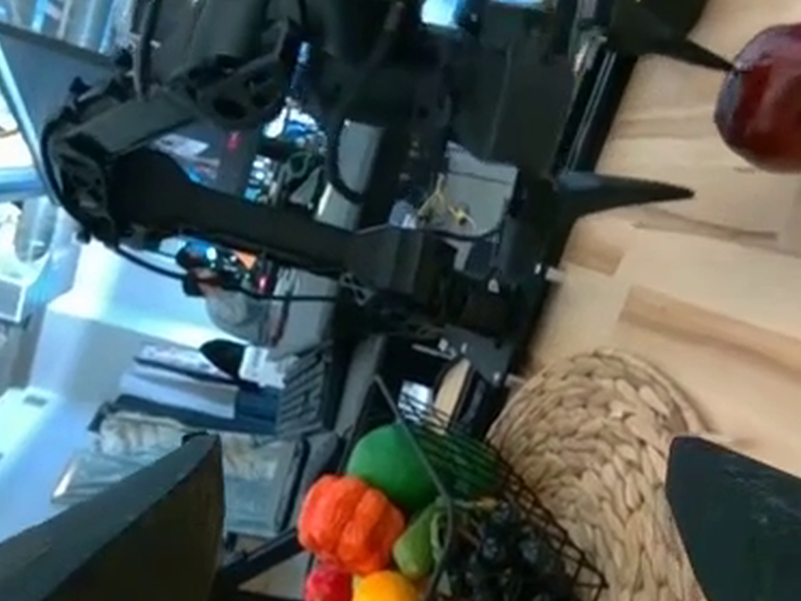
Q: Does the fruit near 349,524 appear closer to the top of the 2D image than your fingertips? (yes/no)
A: No.
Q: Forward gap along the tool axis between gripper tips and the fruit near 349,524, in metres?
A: 0.324 metres along the approach axis.
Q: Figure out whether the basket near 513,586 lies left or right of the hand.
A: For the basket near 513,586, it's right.
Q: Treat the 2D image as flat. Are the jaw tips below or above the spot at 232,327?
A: In the 2D image, the jaw tips are below the spot at 232,327.
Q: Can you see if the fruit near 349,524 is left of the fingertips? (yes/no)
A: yes
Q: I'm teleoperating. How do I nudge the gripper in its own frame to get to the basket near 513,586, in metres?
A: The gripper should go 0.063 metres right, 0.228 metres down and 0.245 metres forward.
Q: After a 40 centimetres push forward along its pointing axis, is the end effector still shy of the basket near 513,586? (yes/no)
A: no
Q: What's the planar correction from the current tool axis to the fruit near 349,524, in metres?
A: The in-plane displacement from the gripper axis to the fruit near 349,524 amounts to 0.040 metres left and 0.238 metres down.
